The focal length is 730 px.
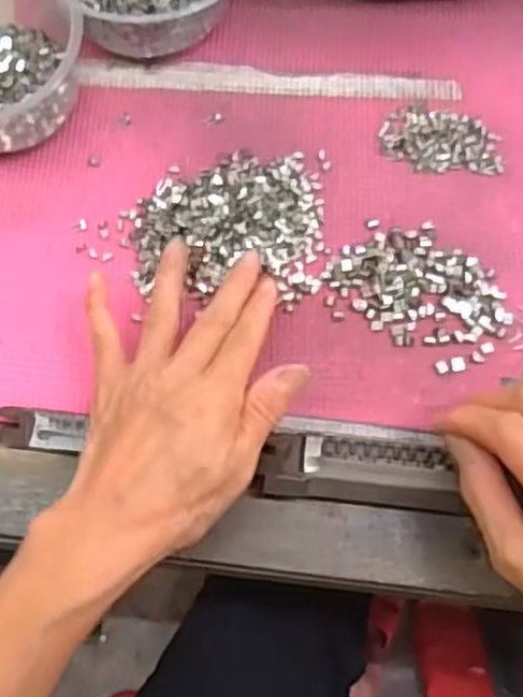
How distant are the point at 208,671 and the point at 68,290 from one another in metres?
0.288

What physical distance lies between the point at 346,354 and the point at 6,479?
0.194m

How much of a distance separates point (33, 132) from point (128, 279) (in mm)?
106

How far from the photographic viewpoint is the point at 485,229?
1.410 feet

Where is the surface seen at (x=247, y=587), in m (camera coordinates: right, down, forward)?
(-0.011, 0.177, 0.538)

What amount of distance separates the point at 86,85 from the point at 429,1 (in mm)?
225

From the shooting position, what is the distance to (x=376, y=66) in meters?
0.467

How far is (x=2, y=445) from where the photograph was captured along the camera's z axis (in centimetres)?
38.1

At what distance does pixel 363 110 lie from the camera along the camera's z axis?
0.454 meters

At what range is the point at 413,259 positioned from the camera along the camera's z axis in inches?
16.41

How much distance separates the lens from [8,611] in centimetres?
30.3

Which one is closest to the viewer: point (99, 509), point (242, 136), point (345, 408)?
point (99, 509)

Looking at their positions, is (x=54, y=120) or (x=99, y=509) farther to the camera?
(x=54, y=120)

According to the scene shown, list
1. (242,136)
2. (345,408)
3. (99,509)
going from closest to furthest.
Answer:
(99,509) < (345,408) < (242,136)

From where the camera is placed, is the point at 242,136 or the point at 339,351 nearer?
the point at 339,351

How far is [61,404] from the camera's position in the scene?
382 mm

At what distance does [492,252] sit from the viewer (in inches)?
16.72

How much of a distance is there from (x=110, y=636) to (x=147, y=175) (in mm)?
769

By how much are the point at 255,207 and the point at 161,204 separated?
54 millimetres

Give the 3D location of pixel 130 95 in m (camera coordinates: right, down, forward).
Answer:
(-0.082, -0.157, 0.451)

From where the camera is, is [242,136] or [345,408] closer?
[345,408]

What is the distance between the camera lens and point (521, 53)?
1.548ft

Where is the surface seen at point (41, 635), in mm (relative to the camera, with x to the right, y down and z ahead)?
(-91, 118, 294)
